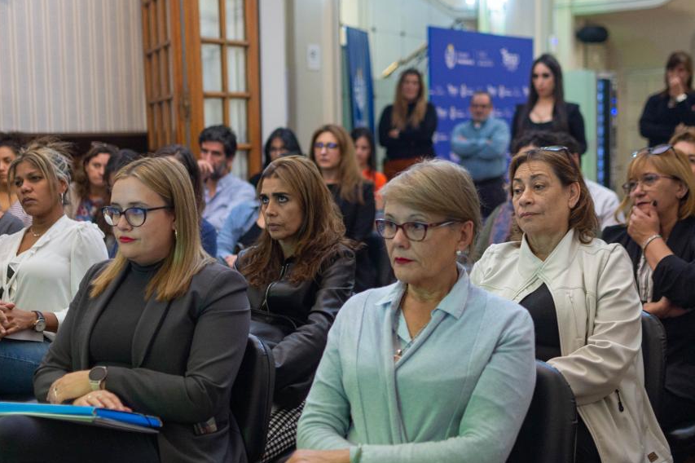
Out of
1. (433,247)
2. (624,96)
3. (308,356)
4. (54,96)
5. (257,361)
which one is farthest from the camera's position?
(624,96)

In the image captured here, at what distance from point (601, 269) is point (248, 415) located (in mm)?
933

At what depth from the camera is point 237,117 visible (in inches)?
233

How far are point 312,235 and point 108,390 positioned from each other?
0.99m

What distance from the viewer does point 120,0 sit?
19.2 ft

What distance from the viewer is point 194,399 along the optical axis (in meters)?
1.91

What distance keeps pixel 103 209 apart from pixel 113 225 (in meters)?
0.08

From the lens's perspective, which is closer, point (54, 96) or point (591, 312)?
point (591, 312)

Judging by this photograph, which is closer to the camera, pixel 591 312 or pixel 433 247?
pixel 433 247

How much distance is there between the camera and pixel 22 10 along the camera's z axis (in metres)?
5.47

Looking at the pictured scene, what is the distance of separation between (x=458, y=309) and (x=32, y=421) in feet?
3.02

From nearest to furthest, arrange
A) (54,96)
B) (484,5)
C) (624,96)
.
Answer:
(54,96) < (484,5) < (624,96)

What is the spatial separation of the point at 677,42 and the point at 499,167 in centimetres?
663

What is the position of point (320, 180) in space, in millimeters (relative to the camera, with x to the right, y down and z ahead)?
(-87, -164, 2880)

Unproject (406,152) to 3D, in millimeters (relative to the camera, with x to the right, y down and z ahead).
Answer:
(429, -573, 6428)

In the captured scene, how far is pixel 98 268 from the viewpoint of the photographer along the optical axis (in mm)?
2275

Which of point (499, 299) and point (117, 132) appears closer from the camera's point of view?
point (499, 299)

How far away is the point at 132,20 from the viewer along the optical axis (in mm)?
5943

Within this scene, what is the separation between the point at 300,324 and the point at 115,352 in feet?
2.52

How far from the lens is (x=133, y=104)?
6.00 meters

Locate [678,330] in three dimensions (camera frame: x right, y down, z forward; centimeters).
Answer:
(99, 30, 266)

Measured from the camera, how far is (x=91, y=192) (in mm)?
4461

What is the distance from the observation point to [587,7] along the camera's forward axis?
1082 cm
